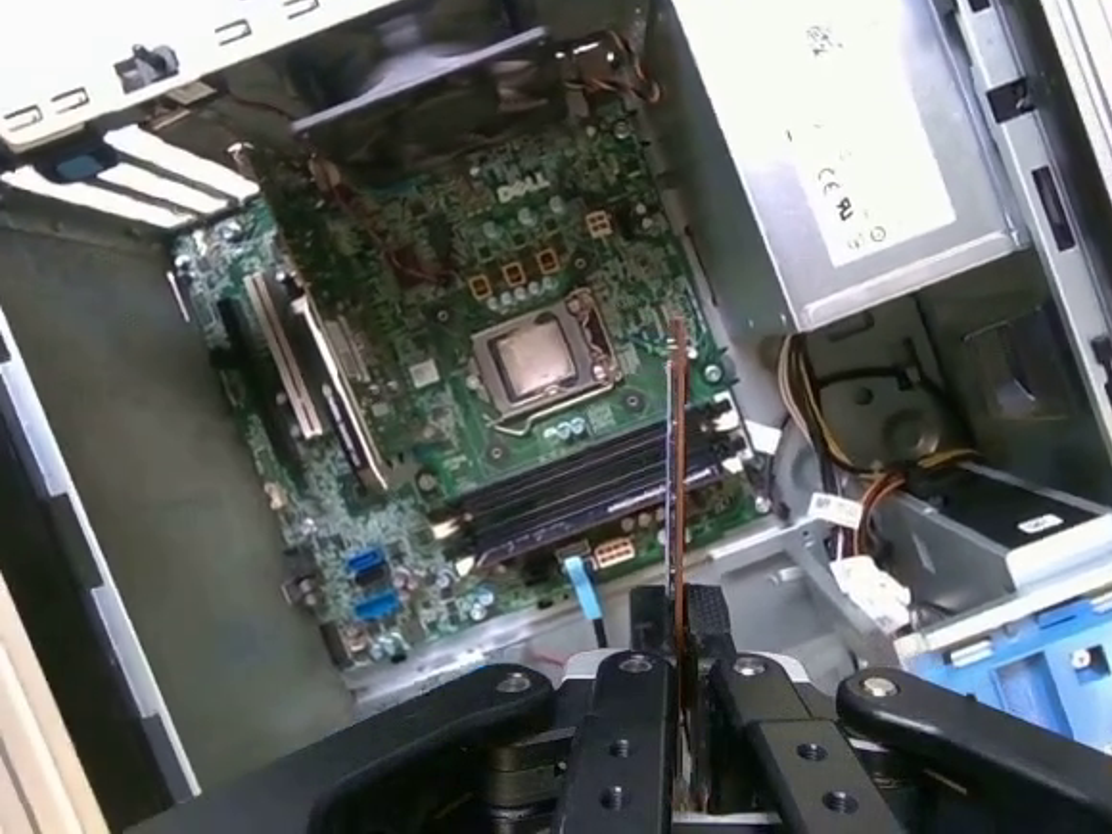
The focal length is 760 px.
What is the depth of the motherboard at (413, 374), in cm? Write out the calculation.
Real size: about 24.3 cm
Opposite edges: (245, 434), (689, 278)
Size in the image = sqrt((689 - 245)^2 + (434 - 278)^2) = 471 px
Depth = focal length * real size / size in the image = 760 * 24.3 / 471 = 39.2 cm
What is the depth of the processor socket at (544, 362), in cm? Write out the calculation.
Real size: about 6.5 cm
Opposite edges: (488, 387), (606, 336)
Size in the image = sqrt((606 - 488)^2 + (387 - 336)^2) = 129 px
Depth = focal length * real size / size in the image = 760 * 6.5 / 129 = 38.3 cm
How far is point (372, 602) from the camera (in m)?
0.390
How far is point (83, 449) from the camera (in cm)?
28.2
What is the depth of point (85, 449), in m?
0.283
